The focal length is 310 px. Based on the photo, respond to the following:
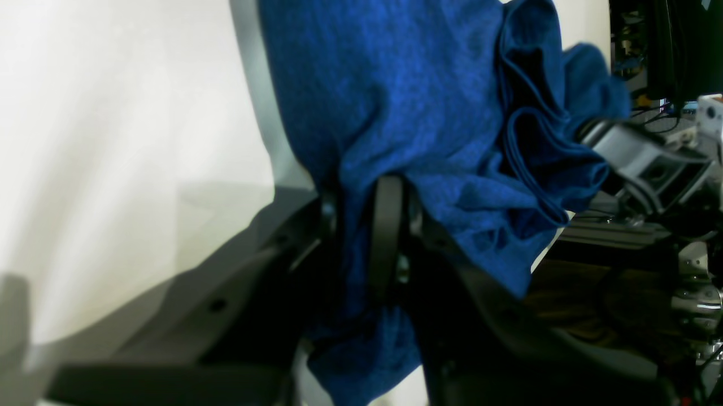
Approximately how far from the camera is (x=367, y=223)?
0.309 ft

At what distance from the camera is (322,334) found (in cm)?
10.1

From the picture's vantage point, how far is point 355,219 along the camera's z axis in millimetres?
95

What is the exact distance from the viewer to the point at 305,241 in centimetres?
8.2

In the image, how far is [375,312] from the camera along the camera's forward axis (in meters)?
0.10

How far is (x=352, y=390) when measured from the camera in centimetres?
10.3

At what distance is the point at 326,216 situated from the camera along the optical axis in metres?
0.09

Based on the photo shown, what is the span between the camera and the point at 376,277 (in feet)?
0.30
